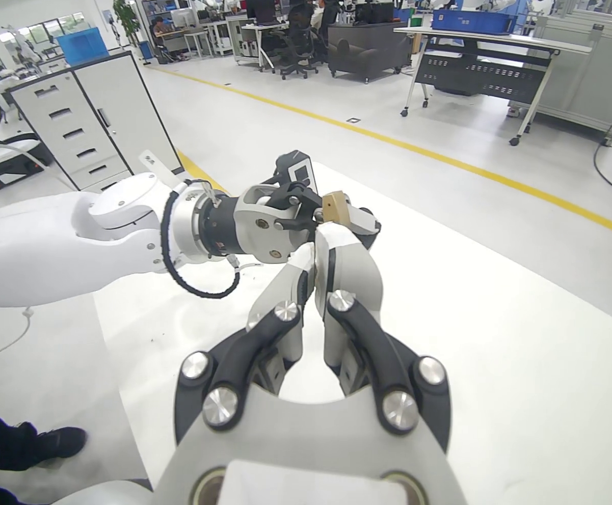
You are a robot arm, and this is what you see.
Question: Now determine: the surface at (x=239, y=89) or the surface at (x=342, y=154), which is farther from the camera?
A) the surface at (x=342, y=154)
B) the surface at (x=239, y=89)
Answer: B

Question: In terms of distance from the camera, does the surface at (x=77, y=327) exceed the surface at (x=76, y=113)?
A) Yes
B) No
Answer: B

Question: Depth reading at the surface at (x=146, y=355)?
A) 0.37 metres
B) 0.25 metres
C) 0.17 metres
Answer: A

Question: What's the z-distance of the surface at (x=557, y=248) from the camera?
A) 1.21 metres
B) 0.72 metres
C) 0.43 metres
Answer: A

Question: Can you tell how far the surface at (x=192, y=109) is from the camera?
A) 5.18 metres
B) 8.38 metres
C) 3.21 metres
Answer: C

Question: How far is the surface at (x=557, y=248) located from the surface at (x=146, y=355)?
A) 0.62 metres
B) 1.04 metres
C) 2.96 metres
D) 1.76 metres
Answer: D

